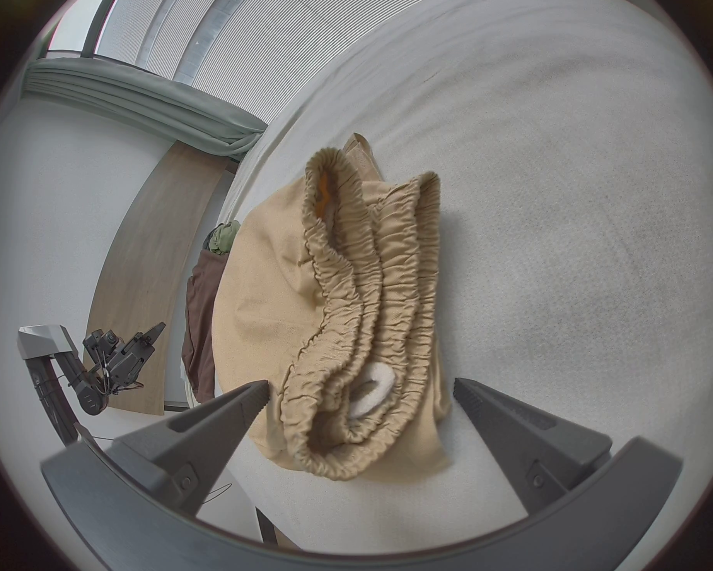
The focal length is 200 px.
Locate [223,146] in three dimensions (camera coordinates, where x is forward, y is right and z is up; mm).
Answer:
(903, -794, 822)

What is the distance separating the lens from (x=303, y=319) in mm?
121

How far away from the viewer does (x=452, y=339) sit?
0.276 ft

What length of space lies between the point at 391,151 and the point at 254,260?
0.154 m

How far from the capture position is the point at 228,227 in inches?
17.39

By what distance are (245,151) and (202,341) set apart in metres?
1.209

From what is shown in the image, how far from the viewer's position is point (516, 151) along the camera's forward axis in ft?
0.249

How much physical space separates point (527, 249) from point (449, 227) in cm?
4.0

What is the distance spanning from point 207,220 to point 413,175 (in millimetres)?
1200

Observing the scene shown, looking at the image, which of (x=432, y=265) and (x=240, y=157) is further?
(x=240, y=157)

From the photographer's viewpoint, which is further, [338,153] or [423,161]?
[423,161]

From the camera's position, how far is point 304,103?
1.418ft

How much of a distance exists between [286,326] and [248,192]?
0.575 m

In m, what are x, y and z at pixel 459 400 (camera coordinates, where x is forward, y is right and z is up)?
(0.073, 0.044, -0.049)

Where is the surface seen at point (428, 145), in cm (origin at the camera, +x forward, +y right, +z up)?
(11.9, 5.0, 9.8)

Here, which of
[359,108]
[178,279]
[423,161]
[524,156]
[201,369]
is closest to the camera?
[524,156]

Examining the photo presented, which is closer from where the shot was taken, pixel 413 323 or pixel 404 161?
pixel 413 323

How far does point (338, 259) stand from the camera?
9.2 cm

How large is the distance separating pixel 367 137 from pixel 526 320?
0.202m

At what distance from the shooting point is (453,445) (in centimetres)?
6.9

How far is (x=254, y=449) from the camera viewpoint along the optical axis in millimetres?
176

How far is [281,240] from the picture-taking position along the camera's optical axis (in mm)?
143

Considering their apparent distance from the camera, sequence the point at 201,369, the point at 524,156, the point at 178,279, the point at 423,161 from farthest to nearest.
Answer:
the point at 178,279 → the point at 201,369 → the point at 423,161 → the point at 524,156
